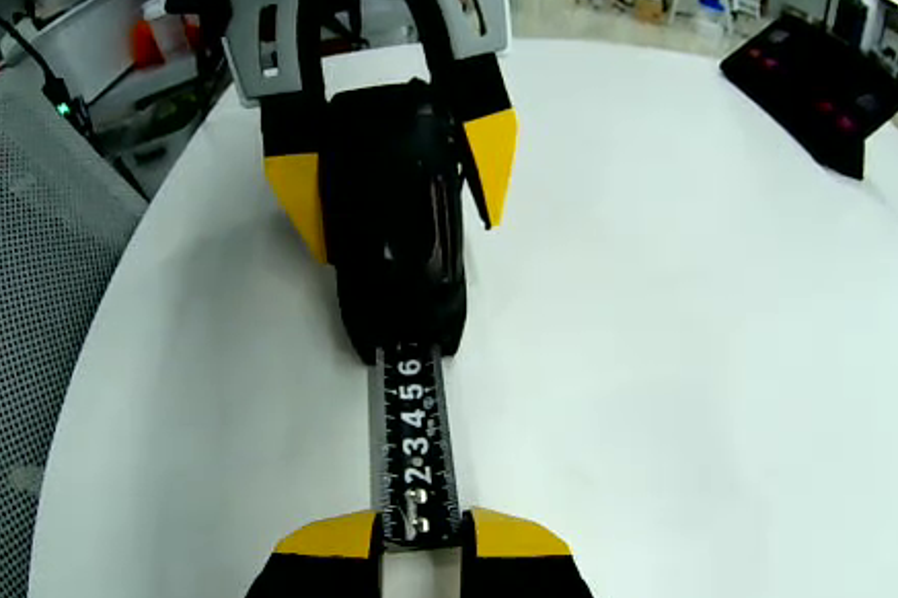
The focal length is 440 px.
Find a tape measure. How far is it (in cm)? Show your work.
Pixel: (409, 426)
Endpoints: (374, 452), (448, 442)
Span in pixels = sqrt((448 - 374)^2 + (452 - 442)^2) = 75 px
Real span ≈ 2.4 cm
Distance = focal length * real span / span in pixels = 440 * 2.4 / 75 = 14.1 cm
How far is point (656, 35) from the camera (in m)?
2.578
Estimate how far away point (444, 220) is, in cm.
14.6
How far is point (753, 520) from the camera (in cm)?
10.8
